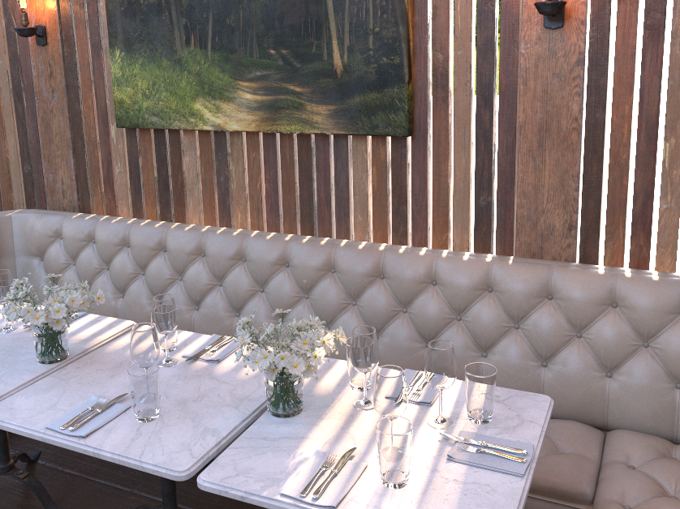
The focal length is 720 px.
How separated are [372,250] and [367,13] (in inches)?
40.9

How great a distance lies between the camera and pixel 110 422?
2175mm

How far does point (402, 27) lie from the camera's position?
9.76ft

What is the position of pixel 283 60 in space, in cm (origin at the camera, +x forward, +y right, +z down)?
(325, -26, -90)

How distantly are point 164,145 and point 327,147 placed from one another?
0.96 metres

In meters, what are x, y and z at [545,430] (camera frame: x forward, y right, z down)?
(2.11, 0.58, 0.50)

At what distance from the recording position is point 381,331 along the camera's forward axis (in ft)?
10.5

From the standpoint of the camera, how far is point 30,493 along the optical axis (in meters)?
2.99

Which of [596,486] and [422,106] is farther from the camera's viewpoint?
[422,106]

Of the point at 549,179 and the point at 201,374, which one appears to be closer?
the point at 201,374

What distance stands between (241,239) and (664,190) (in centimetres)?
188

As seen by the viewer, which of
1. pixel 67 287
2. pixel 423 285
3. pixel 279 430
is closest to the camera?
pixel 279 430

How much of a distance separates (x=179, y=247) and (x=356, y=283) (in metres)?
0.97

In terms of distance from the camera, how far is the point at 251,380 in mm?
2420

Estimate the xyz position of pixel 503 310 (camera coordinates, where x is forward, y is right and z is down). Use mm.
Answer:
(2967, 665, 227)

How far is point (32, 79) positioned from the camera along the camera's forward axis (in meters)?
4.01

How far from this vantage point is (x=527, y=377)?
115 inches

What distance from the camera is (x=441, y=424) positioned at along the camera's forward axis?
6.94 ft

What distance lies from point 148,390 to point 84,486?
3.81 ft

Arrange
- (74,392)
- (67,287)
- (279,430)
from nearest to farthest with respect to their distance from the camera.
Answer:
(279,430), (74,392), (67,287)

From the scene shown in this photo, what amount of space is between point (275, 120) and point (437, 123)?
77 centimetres

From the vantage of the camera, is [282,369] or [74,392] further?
[74,392]

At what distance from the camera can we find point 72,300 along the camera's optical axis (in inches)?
97.8
